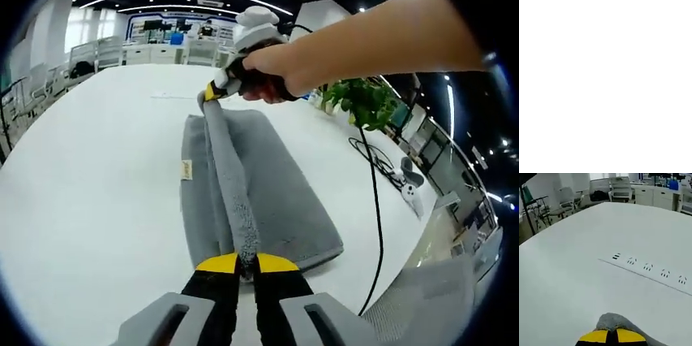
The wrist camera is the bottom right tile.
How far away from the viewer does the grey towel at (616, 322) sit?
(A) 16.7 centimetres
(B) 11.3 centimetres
B
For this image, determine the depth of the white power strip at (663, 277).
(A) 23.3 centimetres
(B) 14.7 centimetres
A
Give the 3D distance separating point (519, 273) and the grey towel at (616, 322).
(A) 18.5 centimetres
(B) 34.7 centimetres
B
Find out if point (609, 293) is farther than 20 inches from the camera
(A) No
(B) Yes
A
